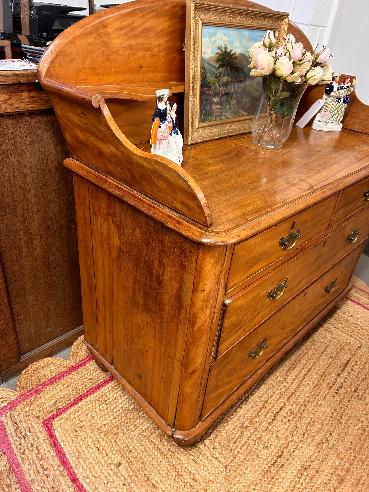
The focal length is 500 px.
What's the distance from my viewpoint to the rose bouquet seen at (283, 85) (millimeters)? 1402 millimeters
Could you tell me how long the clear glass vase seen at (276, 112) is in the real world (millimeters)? 206 millimeters
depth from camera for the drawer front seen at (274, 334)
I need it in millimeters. 1580 millimeters
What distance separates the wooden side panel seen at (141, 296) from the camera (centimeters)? 132.1 centimeters
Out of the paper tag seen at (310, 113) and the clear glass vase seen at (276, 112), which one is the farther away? the paper tag
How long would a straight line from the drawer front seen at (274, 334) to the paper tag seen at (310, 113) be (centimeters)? 78.4 centimeters
